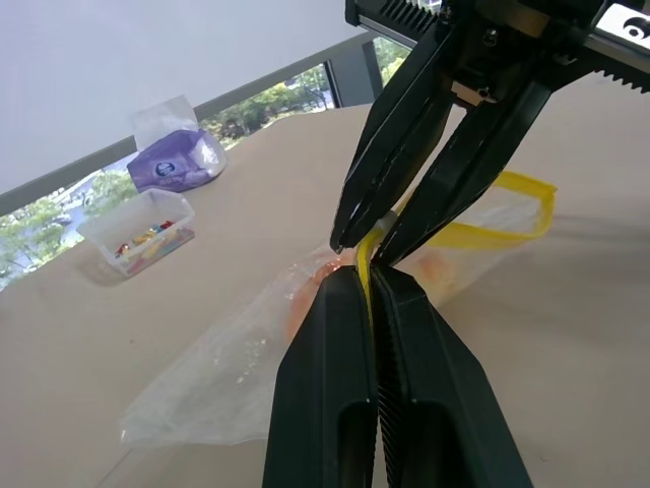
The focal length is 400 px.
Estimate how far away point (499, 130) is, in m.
0.109
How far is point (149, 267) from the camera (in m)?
0.375
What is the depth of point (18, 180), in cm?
63.8
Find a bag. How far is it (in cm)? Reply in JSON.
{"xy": [179, 158], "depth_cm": 50.9}
